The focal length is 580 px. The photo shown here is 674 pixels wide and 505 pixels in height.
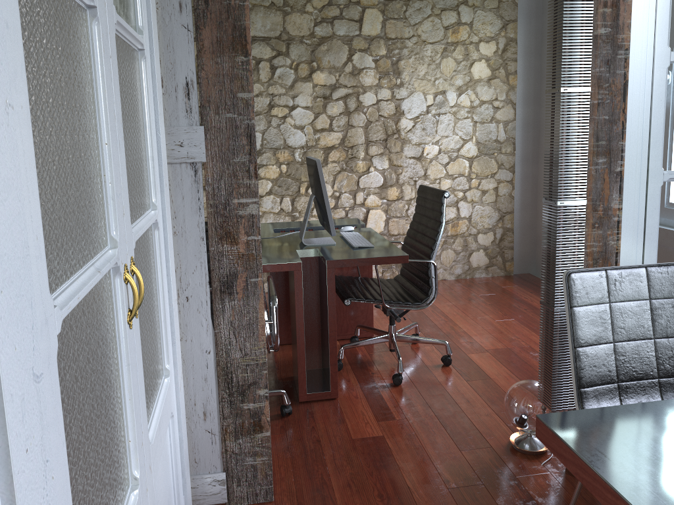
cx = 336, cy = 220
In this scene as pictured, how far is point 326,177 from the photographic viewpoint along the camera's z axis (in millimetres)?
4939

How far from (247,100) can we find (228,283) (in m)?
0.63

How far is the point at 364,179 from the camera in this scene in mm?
4995

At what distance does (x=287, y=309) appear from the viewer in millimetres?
3738

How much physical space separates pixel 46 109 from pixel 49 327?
269 millimetres

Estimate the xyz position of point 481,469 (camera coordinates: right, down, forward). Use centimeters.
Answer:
(58, 101, 235)

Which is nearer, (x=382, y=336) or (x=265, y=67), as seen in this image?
(x=382, y=336)

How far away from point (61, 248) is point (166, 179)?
2.95 ft

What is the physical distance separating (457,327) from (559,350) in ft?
6.08

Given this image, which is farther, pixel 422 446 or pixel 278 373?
pixel 278 373

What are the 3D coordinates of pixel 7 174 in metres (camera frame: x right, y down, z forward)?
(-0.29, -0.04, 0.52)

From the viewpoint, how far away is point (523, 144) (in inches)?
205

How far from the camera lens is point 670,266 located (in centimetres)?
186

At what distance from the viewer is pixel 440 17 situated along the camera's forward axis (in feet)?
16.1

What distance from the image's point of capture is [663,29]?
2.07 meters

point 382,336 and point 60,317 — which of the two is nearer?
point 60,317

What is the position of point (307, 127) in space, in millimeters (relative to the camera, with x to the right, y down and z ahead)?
(-250, -774, 4858)

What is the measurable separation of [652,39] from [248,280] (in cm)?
167

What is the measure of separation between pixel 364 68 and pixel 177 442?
379cm

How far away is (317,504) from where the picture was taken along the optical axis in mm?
2161

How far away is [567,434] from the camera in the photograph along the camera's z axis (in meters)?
1.35

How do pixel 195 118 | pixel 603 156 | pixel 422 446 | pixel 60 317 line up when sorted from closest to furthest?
pixel 60 317
pixel 195 118
pixel 603 156
pixel 422 446

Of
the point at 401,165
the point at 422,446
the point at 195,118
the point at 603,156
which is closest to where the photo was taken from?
the point at 195,118
